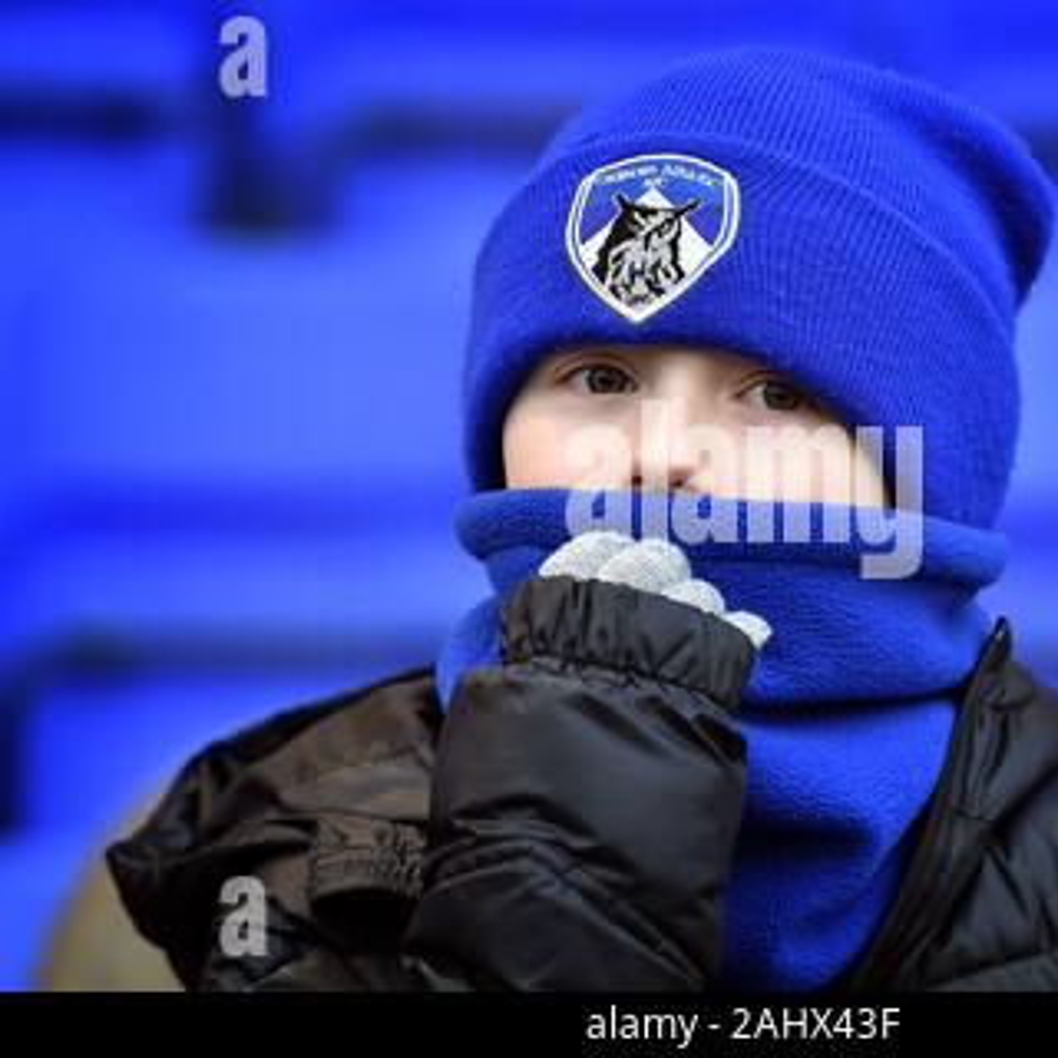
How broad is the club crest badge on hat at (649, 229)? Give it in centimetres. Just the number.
5.6

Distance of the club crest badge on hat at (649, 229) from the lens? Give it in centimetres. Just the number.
99.9

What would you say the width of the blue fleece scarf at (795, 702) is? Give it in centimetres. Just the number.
21.1

